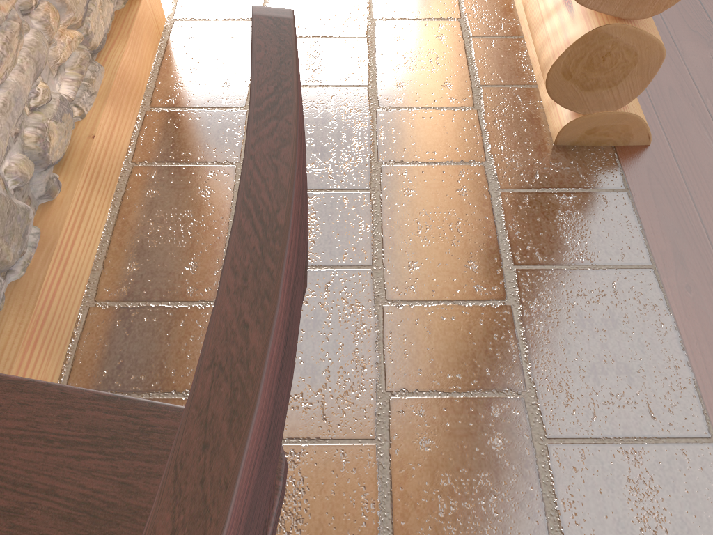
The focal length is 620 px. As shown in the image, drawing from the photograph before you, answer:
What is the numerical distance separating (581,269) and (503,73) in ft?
2.97

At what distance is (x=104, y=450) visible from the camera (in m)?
0.62

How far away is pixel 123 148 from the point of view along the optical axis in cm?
205

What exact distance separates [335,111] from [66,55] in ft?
2.85

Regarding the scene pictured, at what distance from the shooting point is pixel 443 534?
4.52 feet

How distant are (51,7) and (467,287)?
1377 mm

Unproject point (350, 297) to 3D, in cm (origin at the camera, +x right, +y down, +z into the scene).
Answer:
(-2, 9, 174)

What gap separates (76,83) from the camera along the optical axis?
5.95ft

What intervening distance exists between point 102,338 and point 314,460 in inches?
26.4

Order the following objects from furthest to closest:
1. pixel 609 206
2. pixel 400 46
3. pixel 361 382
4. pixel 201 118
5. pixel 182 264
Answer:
pixel 400 46 > pixel 201 118 > pixel 609 206 > pixel 182 264 > pixel 361 382

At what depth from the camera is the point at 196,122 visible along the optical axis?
2.16 meters

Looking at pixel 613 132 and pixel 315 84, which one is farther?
pixel 315 84

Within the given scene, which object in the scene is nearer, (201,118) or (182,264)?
(182,264)

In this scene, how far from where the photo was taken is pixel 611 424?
60.1 inches

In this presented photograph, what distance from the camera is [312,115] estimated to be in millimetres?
2182

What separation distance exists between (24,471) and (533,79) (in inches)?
84.9

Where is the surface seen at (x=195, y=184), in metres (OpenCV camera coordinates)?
(-0.52, -0.27, 1.99)

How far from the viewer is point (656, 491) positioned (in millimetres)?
1433

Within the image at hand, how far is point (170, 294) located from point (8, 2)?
0.82 metres

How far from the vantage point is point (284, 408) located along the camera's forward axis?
0.20 meters

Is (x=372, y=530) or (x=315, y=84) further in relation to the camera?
(x=315, y=84)

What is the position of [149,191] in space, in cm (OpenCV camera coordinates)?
(-66, -24, 197)

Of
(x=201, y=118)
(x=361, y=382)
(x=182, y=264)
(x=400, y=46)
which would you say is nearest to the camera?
(x=361, y=382)
